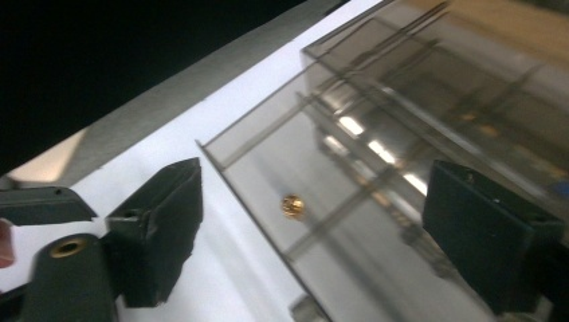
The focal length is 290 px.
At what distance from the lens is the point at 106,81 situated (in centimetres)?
103.8

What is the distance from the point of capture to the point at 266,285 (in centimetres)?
20.9

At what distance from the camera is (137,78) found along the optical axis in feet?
3.65

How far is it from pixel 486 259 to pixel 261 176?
203 millimetres

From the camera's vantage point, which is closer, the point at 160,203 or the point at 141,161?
the point at 160,203

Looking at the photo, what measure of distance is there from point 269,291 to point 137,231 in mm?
161

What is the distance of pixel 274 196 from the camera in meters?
0.24

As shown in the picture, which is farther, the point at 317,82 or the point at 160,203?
the point at 317,82

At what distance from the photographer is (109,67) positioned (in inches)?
39.74

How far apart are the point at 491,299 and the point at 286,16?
1.62m

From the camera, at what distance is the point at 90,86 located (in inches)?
40.01

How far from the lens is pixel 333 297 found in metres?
0.20

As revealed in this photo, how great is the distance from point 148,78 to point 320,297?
1.19 m

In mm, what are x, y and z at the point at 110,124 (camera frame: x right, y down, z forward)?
(-744, -157, 1247)

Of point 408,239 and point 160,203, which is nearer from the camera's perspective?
point 160,203

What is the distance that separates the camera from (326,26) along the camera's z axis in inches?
13.85

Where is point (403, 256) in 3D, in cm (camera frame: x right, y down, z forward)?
(8.2, 6.7, 20.1)
